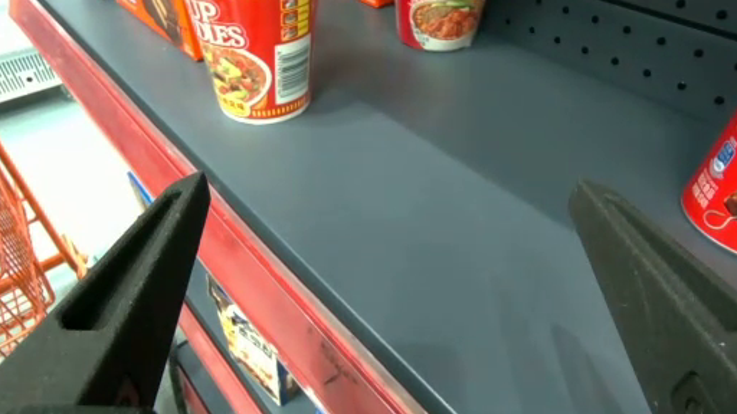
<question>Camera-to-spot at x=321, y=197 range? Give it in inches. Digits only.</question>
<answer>10.0</answer>
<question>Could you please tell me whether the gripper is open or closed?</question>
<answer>It is open</answer>
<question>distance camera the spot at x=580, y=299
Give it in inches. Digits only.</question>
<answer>8.6</answer>
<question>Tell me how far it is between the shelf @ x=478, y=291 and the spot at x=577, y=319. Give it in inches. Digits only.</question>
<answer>1.8</answer>
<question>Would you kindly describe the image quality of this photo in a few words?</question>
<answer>Slightly soft and a little blurry</answer>
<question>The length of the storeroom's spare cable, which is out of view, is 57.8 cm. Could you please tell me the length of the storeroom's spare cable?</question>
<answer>The spare cable is 57.8 cm long.</answer>
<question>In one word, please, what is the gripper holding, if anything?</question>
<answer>Nothing</answer>
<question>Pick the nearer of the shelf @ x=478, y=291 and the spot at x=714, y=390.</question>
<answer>spot at x=714, y=390</answer>
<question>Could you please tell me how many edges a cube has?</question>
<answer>Twelve edges</answer>
